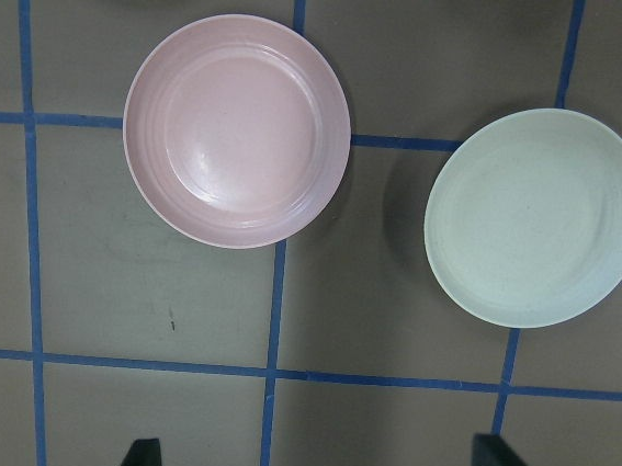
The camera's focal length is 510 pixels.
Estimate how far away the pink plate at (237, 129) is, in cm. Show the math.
Physical size ≈ 20.0 cm
Edge pixels: (122, 132), (350, 132)
Size in pixels = 350 − 122 = 228 px
Distance from the camera = focal length × physical size ÷ size in pixels = 510 × 20.0 ÷ 228 = 44.7 cm
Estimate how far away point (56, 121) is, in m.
0.464
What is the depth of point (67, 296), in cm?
50.6
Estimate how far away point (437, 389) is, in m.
0.521
